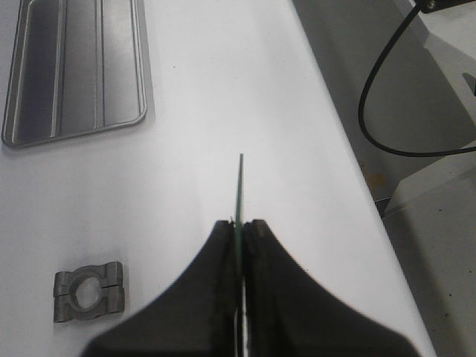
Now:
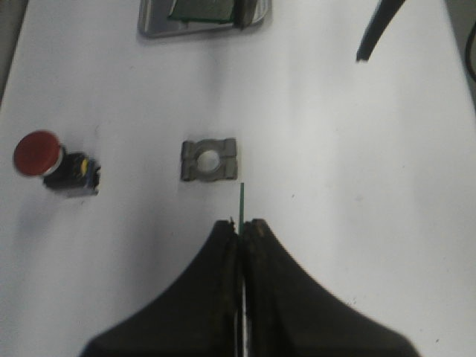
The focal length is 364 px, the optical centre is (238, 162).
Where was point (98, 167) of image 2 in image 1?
out of view
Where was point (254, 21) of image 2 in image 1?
[134, 120]
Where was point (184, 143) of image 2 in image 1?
[57, 274]
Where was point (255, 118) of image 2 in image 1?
[140, 230]
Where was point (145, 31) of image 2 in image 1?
[12, 142]
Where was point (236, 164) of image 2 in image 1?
[123, 293]
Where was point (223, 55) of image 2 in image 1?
[102, 160]
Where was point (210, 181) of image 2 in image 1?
[90, 318]
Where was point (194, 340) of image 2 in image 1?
on the gripper
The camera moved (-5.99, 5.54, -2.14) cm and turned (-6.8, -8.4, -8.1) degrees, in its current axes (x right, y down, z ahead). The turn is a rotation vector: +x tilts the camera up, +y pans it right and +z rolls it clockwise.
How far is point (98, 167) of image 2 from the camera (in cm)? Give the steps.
Same point in image 1: out of view, so can't triangulate
Depth by eye ≈ 36.7 cm
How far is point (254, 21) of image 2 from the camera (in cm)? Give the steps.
Same point in image 1: (134, 120)
Lens distortion: small
Corrected for the turn = (134, 120) rotated by (6.8, 8.4, 8.1) degrees = (198, 67)
Parallax in x = 198 - 254 = -56 px
Pixels from centre = 198 - 238 = -40 px
Depth = (focal length * move right - pixels from centre * move ahead) / parallax = (364 * (-5.99) - (-40) * (-2.14)) / (-56) = (-2180.36 - 85.6) / (-56) = -2265.96 / (-56) = 40.5 cm
